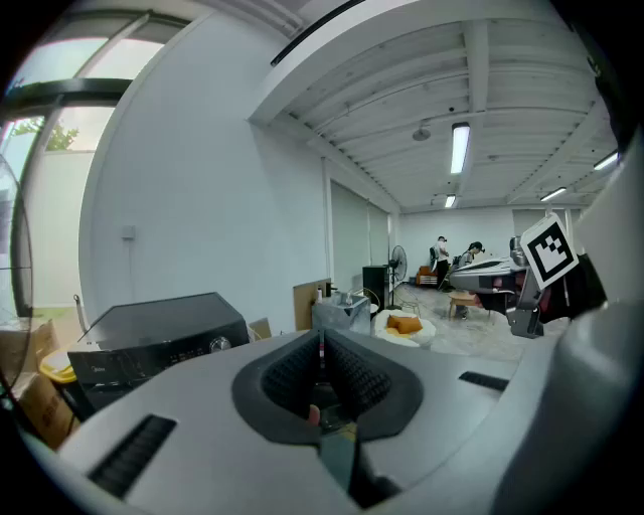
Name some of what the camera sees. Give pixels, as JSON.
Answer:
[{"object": "machine", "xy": [152, 341]}]

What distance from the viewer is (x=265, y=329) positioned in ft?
4.461

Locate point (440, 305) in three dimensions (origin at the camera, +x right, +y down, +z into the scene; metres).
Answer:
(2.868, 1.238, 3.127)

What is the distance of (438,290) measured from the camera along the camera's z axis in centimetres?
437.3

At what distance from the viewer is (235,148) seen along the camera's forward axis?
45.82 inches

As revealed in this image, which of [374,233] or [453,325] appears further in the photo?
[374,233]

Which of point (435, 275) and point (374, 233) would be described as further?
point (435, 275)

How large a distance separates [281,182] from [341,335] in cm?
181.9

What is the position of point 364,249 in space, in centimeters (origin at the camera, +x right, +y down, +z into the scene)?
(99.4, -13.5, 365.4)

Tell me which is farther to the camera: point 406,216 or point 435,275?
point 406,216

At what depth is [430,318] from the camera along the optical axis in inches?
101.28

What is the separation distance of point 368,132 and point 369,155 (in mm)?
675

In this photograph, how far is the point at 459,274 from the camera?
19.0cm

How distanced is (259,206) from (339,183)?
1.876 m

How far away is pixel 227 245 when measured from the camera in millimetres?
1161

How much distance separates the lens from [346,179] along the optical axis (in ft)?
9.516

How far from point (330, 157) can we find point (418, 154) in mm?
1743

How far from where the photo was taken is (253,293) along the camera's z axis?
4.334ft
